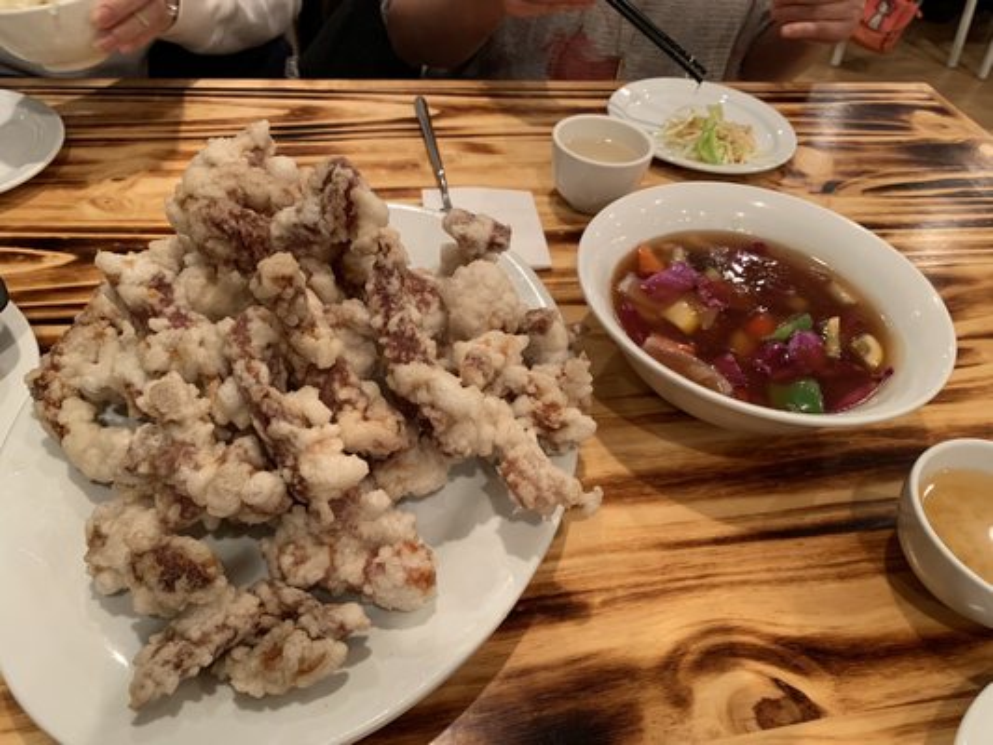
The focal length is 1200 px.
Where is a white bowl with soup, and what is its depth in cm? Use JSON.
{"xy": [761, 325], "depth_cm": 65.5}
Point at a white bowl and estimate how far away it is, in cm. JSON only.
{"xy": [802, 235], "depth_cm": 69.9}
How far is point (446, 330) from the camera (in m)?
0.585
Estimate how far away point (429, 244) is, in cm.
66.5
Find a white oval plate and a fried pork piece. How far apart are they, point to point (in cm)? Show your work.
White oval plate: pixel (699, 97), depth ≈ 89.8 cm
Fried pork piece: pixel (248, 643), depth ≈ 50.2 cm
Difference across the image ≈ 40.8 cm
Depth difference = 89.8 - 50.2 = 39.6 cm
Distance = √(difference across the image² + depth difference²) = √(40.8² + 39.6²) = 56.9 cm
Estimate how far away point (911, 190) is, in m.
0.840
